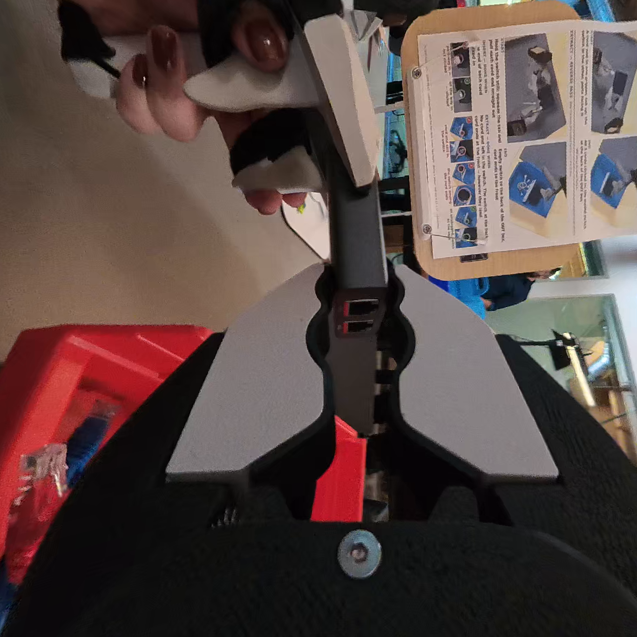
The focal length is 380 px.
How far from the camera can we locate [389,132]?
11.525 feet

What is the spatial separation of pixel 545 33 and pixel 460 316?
540 mm

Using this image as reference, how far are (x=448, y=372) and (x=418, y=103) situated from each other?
17.96 inches

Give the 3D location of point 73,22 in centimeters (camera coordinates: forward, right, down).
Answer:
(16.3, -10.0, -12.4)

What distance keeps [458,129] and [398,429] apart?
498mm

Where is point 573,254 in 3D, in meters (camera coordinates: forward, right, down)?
(0.484, 0.364, -0.090)

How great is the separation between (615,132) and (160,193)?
1.874 feet

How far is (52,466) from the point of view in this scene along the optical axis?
0.14 metres

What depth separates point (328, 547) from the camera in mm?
53

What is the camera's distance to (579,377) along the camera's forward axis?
1420 millimetres

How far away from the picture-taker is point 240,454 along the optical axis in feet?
0.23

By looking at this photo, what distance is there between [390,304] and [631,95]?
1.925ft

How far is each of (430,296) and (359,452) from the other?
0.31 metres

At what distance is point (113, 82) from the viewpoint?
17.0 centimetres

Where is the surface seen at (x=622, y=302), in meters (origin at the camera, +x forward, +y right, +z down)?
(3.349, 3.031, -0.155)

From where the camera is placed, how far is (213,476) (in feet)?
0.22

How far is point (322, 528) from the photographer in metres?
0.06

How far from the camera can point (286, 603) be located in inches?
1.92
